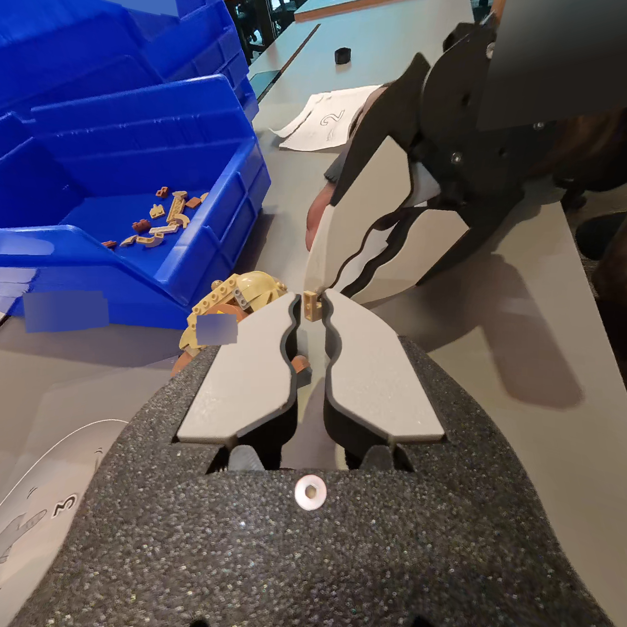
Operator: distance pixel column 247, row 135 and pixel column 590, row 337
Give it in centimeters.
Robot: 34.2 centimeters
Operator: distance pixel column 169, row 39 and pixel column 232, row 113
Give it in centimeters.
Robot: 11.3 centimeters
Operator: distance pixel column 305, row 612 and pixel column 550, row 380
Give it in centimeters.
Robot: 20.6 centimeters
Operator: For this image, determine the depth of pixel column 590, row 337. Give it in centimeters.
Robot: 18.2 centimeters
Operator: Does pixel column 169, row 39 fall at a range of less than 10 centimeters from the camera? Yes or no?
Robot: no
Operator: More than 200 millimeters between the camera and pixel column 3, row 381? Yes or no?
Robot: yes
